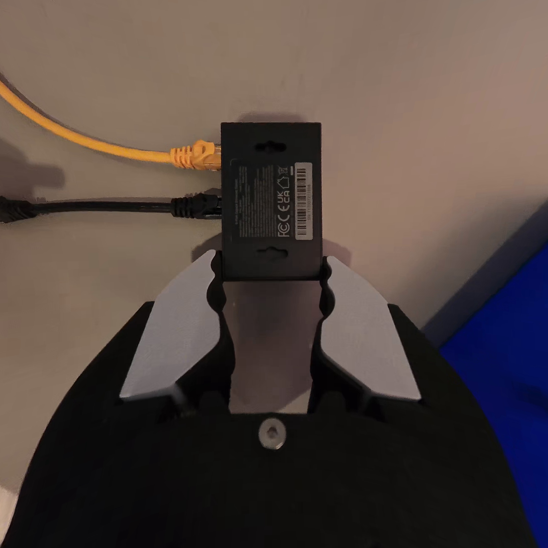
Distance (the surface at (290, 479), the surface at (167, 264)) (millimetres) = 145
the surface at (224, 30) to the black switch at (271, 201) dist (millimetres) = 103
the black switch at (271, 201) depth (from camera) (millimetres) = 121
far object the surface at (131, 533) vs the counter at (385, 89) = counter at (385, 89)
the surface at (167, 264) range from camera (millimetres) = 158
